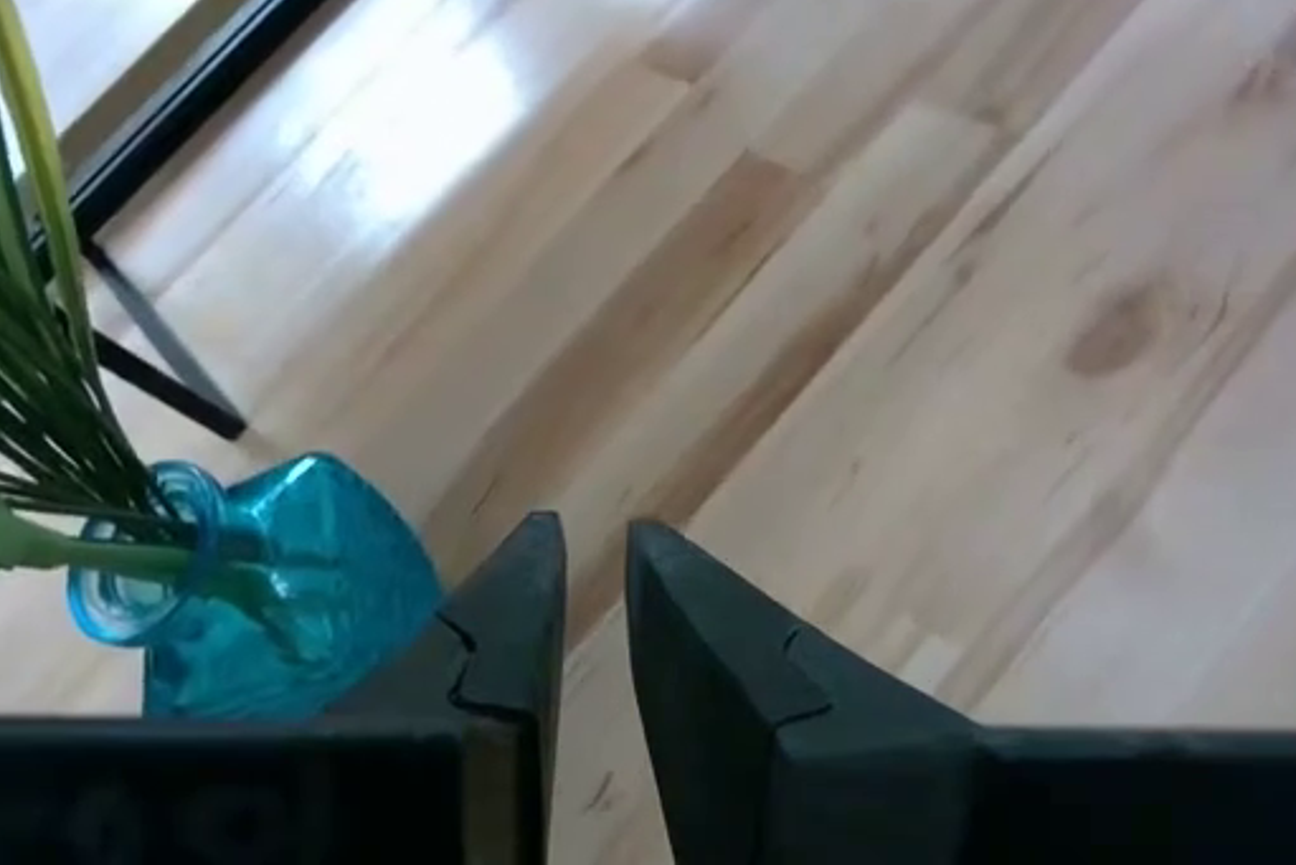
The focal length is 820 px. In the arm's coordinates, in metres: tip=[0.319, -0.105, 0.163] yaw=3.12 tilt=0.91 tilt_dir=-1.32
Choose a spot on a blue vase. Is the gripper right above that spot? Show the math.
Blue vase: at (282, 589)
Going straight down, the gripper lands at: (746, 732)
Error right in the picture ~ -0.106 m
Error up in the picture ~ 0.030 m
Picture right, in the arm's axes = (cos(yaw), sin(yaw)) = (cos(3.12), sin(3.12)) = (-1.000, 0.022)
Picture up, in the arm's axes = (-sin(yaw), cos(yaw)) = (-0.022, -1.000)
Move = error right * picture right + error up * picture up = -0.106 * (-1.000, 0.022) + 0.030 * (-0.022, -1.000) = (0.105, -0.032) m
New position = tip + move = (0.319, -0.105) + (0.105, -0.032) = (0.424, -0.137) m
Length of the move = sqrt(0.105**2 + (-0.032)**2) = 0.110 m
Lined up (within 0.02 m)? 0.110 >= 0.02, so no
